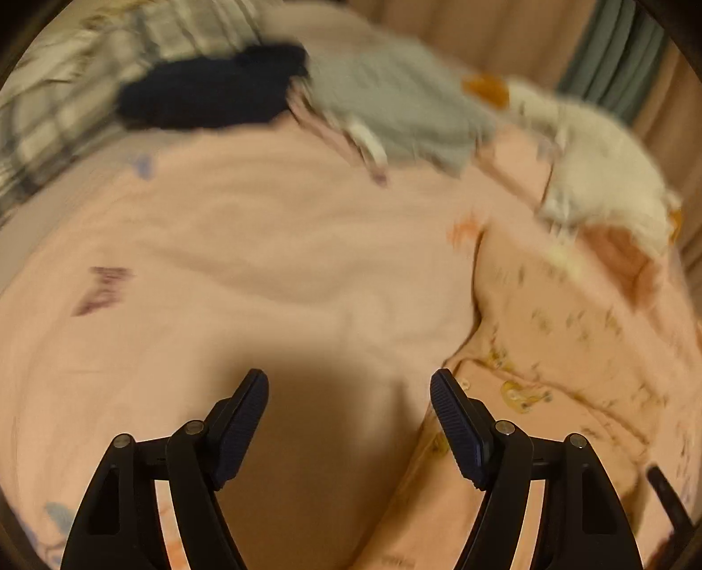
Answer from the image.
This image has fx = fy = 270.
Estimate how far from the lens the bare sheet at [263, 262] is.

7.9 inches

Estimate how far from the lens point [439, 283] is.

8.8 inches

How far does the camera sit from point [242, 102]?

12.0 inches

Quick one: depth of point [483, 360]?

7.2 inches

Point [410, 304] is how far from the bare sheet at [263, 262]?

4.5 inches

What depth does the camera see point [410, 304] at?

8.1 inches

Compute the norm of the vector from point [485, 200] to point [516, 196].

3.8 inches

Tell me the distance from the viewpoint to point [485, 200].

12.8 inches

